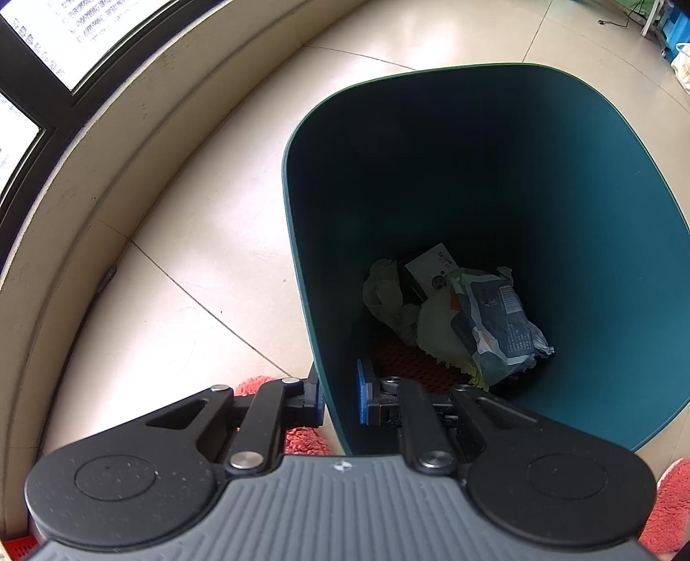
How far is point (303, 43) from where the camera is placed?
640mm

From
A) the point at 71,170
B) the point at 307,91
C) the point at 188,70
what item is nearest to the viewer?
the point at 71,170

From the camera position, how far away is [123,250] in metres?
0.498

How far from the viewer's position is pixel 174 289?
0.452m

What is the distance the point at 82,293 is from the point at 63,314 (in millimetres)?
55

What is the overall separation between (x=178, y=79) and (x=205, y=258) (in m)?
0.338

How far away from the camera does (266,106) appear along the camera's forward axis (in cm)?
56.3

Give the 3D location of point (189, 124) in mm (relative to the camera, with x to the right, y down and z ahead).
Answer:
(-288, -315, 516)

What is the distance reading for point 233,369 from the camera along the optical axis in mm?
399

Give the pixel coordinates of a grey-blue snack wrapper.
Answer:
(500, 324)

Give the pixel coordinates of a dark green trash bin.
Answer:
(475, 108)

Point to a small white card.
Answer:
(431, 272)

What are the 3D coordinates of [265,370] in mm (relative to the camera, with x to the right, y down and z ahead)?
(-96, 99, 394)

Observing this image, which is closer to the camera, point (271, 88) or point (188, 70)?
point (188, 70)

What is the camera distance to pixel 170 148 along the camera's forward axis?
0.508 metres

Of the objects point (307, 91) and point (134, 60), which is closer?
point (134, 60)

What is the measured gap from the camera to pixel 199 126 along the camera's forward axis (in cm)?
54.1

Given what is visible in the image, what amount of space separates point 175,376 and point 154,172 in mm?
363

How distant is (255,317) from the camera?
42.1 cm

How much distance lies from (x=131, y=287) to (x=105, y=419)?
0.228 metres
